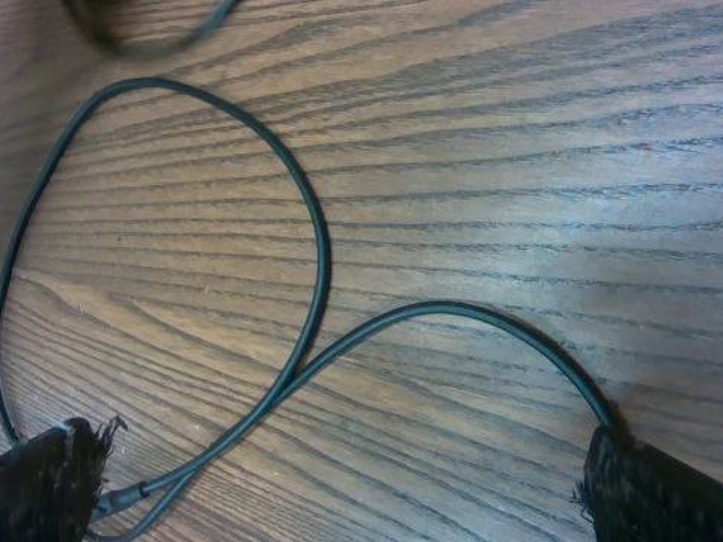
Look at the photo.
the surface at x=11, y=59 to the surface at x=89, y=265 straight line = 14.6 cm
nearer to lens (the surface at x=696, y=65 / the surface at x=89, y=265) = The surface at x=696, y=65
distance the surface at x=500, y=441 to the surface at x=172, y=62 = 20.2 cm
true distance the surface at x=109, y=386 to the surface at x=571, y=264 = 20.3 cm
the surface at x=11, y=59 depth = 27.6 cm
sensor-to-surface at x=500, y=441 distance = 14.3 cm
